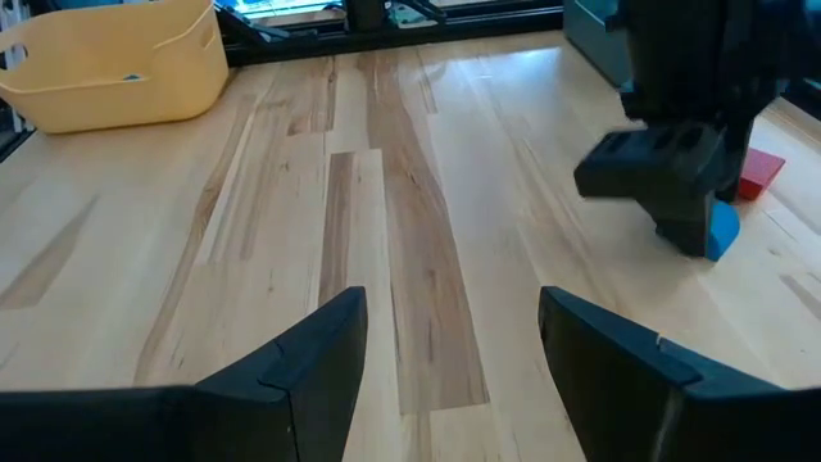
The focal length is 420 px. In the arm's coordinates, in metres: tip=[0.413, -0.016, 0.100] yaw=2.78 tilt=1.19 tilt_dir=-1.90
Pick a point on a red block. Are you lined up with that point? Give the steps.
Red block: at (762, 166)
Going straight down, the gripper lands at: (461, 456)
Error right in the picture ≈ 0.212 m
Error up in the picture ≈ 0.165 m
Picture right, in the arm's axes = (cos(yaw), sin(yaw)) = (cos(2.78), sin(2.78)) = (-0.935, 0.354)
Picture up, in the arm's axes = (-sin(yaw), cos(yaw)) = (-0.354, -0.935)
Move = error right * picture right + error up * picture up = 0.212 * (-0.935, 0.354) + 0.165 * (-0.354, -0.935) = (-0.257, -0.079) m
New position = tip + move = (0.413, -0.016) + (-0.257, -0.079) = (0.156, -0.095) m
Length of the move = sqrt((-0.257)^2 + (-0.079)^2) = 0.269 m
Lined up (within 0.02 m)? 0.269 >= 0.02, so no
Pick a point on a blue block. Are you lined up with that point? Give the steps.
Blue block: at (725, 225)
Going straight down, the gripper lands at: (461, 456)
Error right in the picture ≈ 0.165 m
Error up in the picture ≈ 0.116 m
Picture right, in the arm's axes = (cos(yaw), sin(yaw)) = (cos(2.78), sin(2.78)) = (-0.935, 0.354)
Picture up, in the arm's axes = (-sin(yaw), cos(yaw)) = (-0.354, -0.935)
Move = error right * picture right + error up * picture up = 0.165 * (-0.935, 0.354) + 0.116 * (-0.354, -0.935) = (-0.195, -0.050) m
New position = tip + move = (0.413, -0.016) + (-0.195, -0.050) = (0.218, -0.066) m
Length of the move = sqrt((-0.195)^2 + (-0.050)^2) = 0.201 m
Lined up (within 0.02 m)? 0.201 >= 0.02, so no
